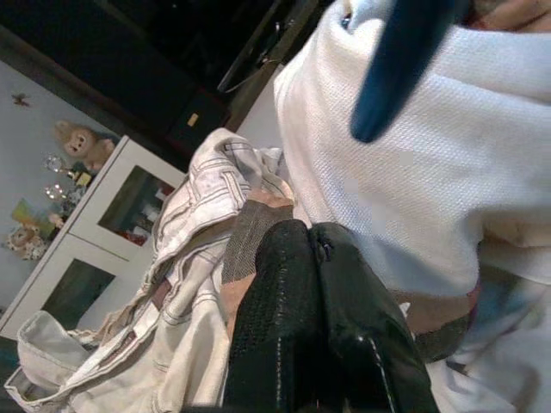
Between point [35, 301] and point [268, 239], the one closer to the camera is point [268, 239].
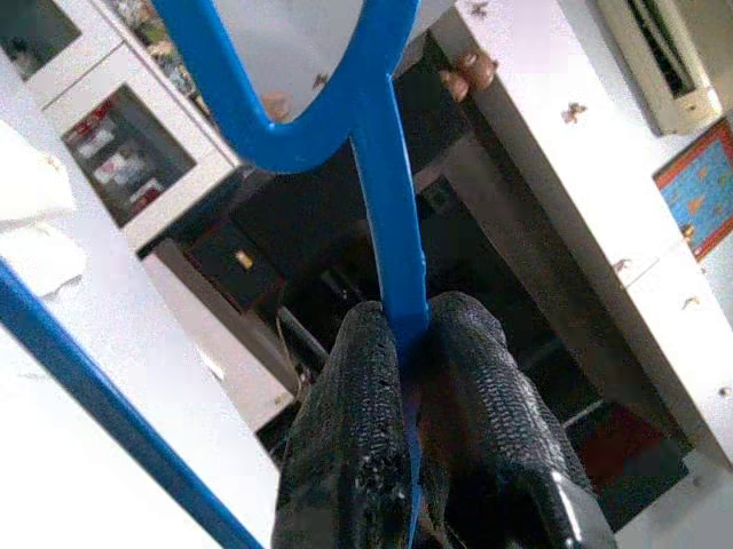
Between point [203, 191] and point [136, 421], the one closer to the camera is point [136, 421].
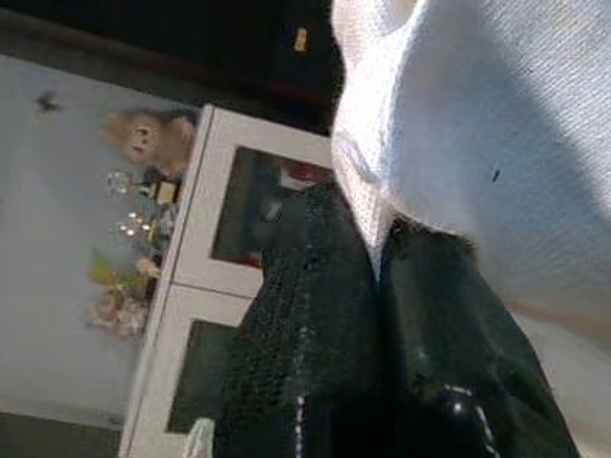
Between point [585, 215] and point [539, 404], the one closer to the camera is point [539, 404].
